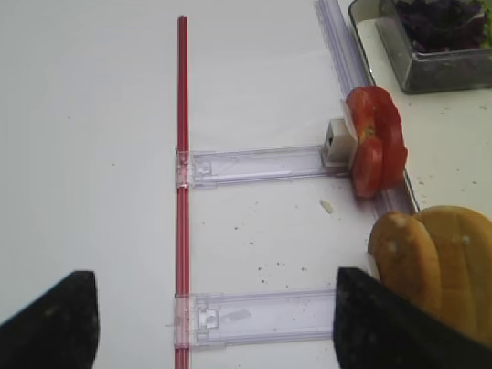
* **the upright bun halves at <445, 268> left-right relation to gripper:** right
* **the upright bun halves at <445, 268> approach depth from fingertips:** 0.133 metres
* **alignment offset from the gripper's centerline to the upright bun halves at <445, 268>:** right 0.140 metres / down 0.069 metres
